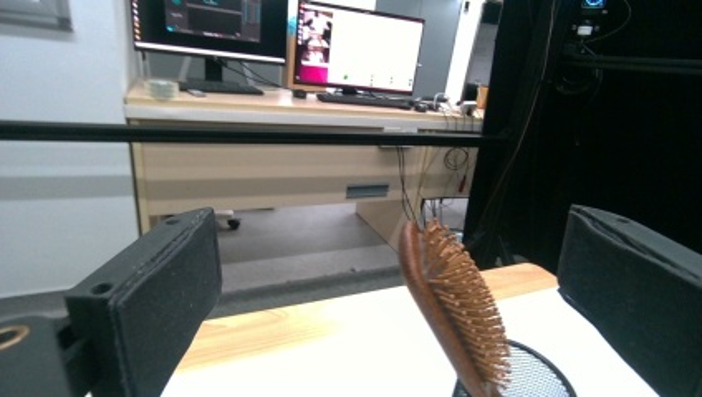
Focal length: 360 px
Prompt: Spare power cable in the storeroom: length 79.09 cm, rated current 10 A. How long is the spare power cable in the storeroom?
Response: The spare power cable is 79.09 cm long.

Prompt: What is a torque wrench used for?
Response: A torque wrench is used to tighten a bolt or nut to a specific torque.

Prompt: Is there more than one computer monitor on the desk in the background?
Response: Yes, there are two monitors on the desk in the background.

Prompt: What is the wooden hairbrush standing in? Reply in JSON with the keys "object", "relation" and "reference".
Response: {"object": "wooden hairbrush", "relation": "in", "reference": "black mesh cup"}

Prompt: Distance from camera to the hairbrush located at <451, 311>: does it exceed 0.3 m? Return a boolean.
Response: False

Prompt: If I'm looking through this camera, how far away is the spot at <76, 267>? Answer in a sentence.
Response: The spot at <76, 267> is at a depth of 1.22 m.

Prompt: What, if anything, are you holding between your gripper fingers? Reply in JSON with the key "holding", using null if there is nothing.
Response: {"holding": null}

